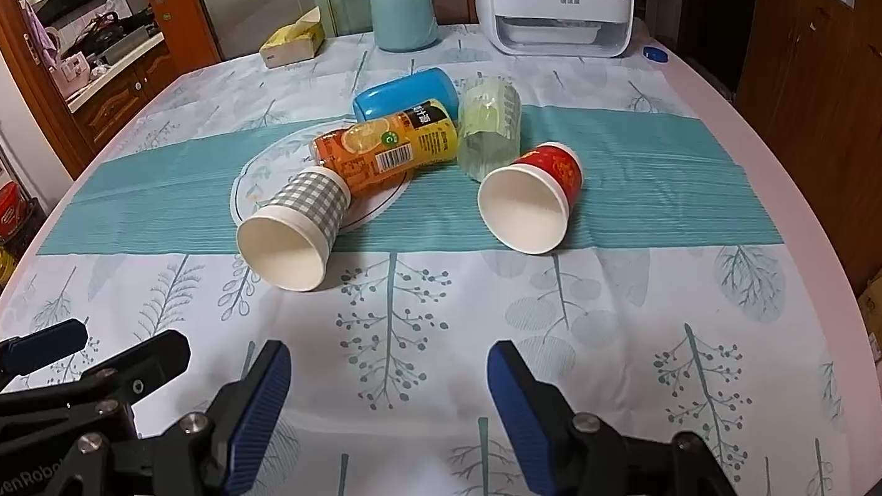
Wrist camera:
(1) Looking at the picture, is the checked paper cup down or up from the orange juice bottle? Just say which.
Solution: down
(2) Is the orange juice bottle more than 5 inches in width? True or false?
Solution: false
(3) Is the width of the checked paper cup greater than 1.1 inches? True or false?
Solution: true
